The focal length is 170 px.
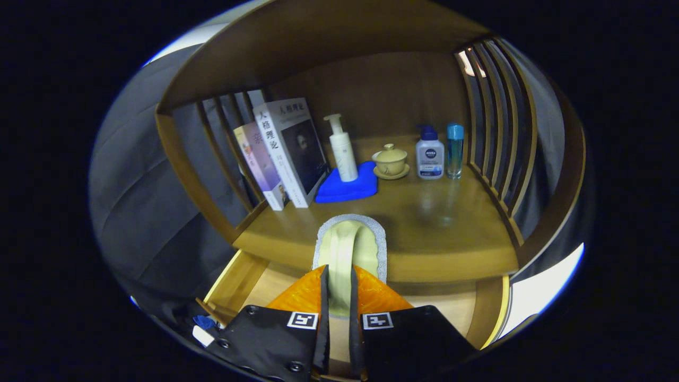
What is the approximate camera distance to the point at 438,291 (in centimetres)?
24.0

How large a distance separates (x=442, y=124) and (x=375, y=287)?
425 millimetres

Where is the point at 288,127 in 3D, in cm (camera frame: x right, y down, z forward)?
(-11.0, -16.1, 30.8)

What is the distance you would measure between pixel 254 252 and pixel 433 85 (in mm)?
568

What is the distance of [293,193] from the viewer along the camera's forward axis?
36.1 centimetres

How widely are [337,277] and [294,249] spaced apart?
175 mm

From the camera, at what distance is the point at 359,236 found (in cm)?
15.7

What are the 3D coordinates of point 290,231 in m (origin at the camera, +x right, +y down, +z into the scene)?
(-0.103, 0.074, 0.324)

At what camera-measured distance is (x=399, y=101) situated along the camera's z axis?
13.33 inches

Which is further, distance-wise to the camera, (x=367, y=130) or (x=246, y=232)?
(x=367, y=130)

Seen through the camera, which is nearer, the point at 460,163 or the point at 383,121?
the point at 460,163

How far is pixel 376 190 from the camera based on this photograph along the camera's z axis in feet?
1.153

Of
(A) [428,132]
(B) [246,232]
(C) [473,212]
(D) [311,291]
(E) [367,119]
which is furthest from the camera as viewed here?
(E) [367,119]

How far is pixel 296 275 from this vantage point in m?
0.353

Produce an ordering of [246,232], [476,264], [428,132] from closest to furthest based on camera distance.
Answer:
[476,264], [428,132], [246,232]

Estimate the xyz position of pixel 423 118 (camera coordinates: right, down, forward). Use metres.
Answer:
(0.193, -0.221, 0.347)

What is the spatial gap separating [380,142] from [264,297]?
521 mm

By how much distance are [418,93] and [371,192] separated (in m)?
0.296

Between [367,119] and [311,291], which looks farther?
[367,119]

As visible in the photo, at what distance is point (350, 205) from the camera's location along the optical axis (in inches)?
13.73

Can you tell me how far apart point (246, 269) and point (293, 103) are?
0.441 meters

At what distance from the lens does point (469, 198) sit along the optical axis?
27.1cm

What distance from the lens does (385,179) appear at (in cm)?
38.8
